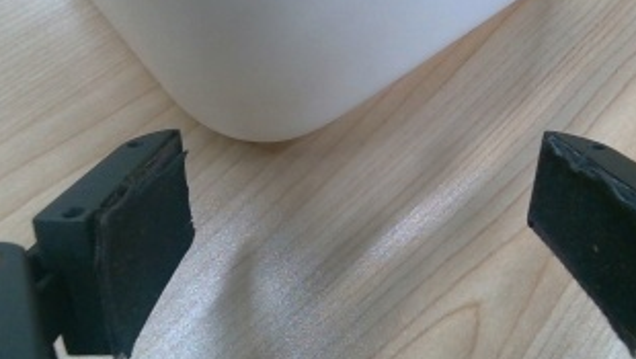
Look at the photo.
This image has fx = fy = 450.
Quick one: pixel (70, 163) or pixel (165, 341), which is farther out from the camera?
pixel (70, 163)
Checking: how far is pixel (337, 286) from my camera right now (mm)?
125
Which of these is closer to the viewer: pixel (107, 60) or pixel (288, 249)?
pixel (288, 249)
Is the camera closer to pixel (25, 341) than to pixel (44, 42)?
Yes.
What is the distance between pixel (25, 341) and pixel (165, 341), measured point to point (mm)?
73
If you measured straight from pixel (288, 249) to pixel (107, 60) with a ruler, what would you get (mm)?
100
